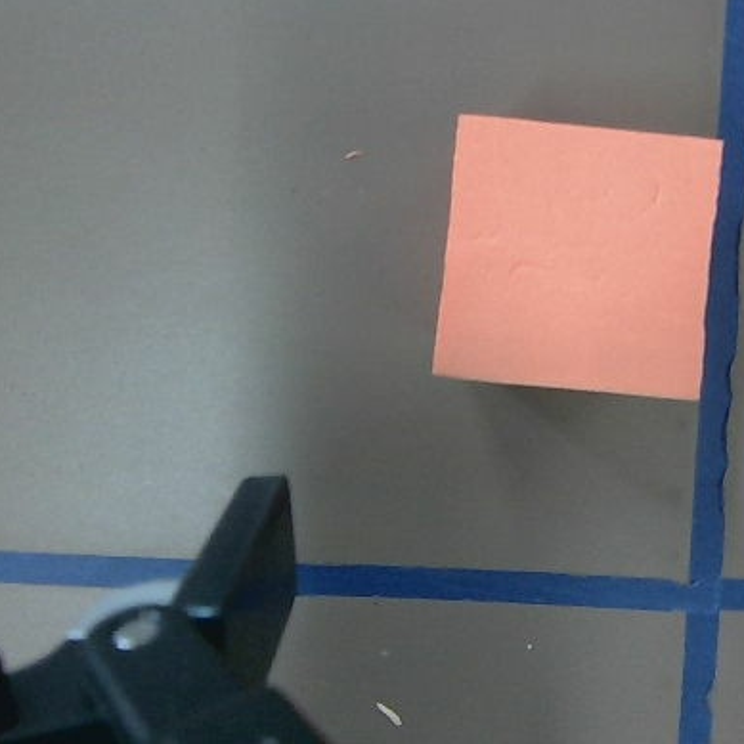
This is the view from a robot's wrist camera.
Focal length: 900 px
Figure out the distance from the fingertips to the orange block at pixel 578,255.
(1) 1.7 inches (2) 2.5 inches
=> (2) 2.5 inches
